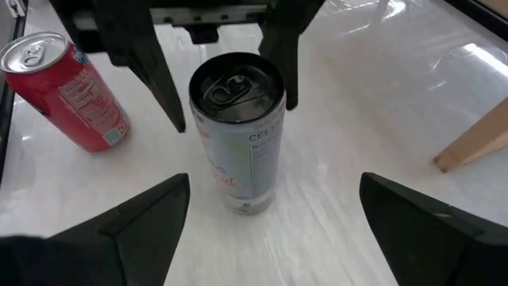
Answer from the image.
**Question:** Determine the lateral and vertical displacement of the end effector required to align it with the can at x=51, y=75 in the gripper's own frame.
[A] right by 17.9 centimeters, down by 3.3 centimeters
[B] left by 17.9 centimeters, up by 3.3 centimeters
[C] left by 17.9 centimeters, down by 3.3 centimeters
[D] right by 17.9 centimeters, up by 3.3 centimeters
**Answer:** [B]

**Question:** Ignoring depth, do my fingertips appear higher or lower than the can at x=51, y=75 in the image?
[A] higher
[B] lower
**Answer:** [B]

